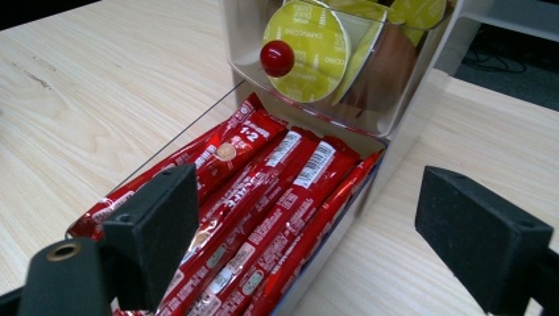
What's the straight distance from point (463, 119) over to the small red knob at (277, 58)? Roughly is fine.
My estimate is 11 inches.
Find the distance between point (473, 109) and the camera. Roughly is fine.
About 13 inches.
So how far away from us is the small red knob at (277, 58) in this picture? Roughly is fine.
It's about 5 inches away.
